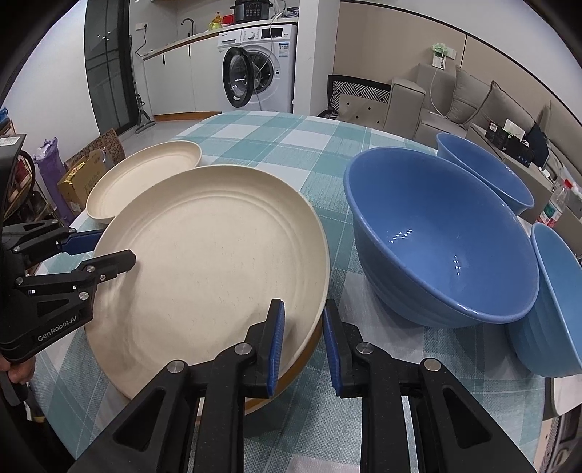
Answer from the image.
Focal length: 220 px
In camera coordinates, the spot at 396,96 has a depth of 86.9cm.
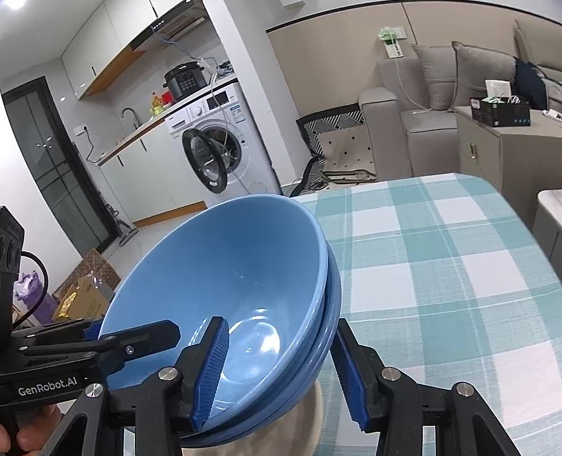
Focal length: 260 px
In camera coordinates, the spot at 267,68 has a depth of 152.1cm.
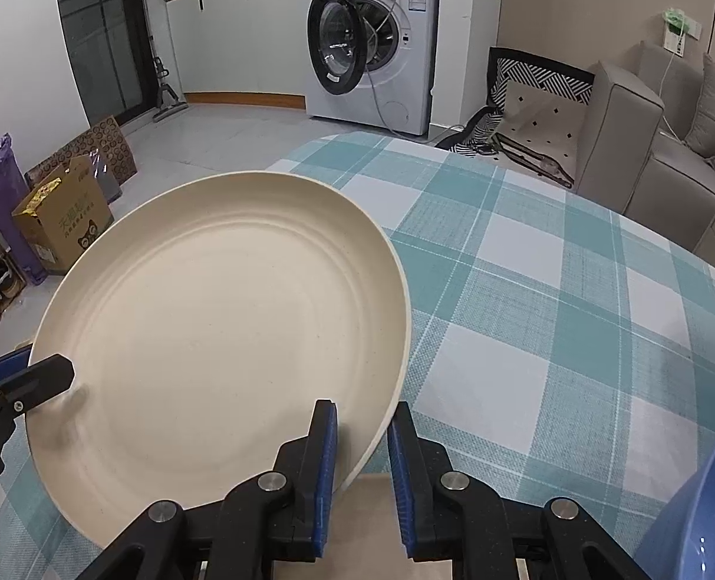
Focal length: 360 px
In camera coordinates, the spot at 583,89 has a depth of 130.3cm.
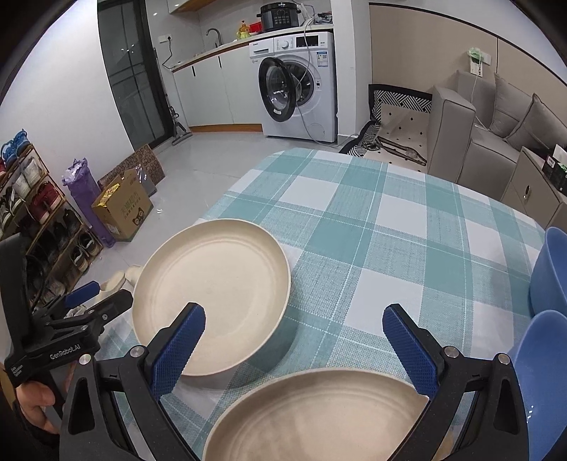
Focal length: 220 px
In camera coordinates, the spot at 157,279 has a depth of 24.1cm.
